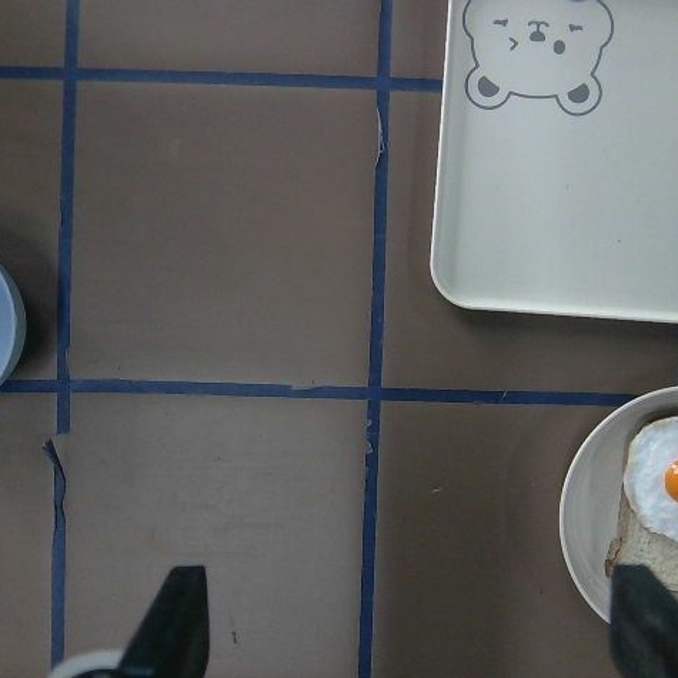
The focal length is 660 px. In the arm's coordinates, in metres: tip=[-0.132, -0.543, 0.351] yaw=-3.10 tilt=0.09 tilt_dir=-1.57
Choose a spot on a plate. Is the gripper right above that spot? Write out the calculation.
Plate: at (591, 493)
Going straight down, the gripper lands at: (367, 411)
Gap right in the picture: about 0.172 m
Gap up in the picture: about -0.063 m
Picture right, in the arm's axes = (cos(yaw), sin(yaw)) = (cos(-3.10), sin(-3.10)) = (-0.999, -0.042)
Picture up, in the arm's axes = (-sin(yaw), cos(yaw)) = (0.042, -0.999)
Move = gap right * picture right + gap up * picture up = 0.172 * (-0.999, -0.042) + (-0.063) * (0.042, -0.999) = (-0.174, 0.056) m
New position = tip + move = (-0.132, -0.543) + (-0.174, 0.056) = (-0.306, -0.487) m
Length of the move = sqrt((-0.174)^2 + 0.056^2) = 0.183 m
Lined up (within 0.02 m)? 0.183 >= 0.02, so no
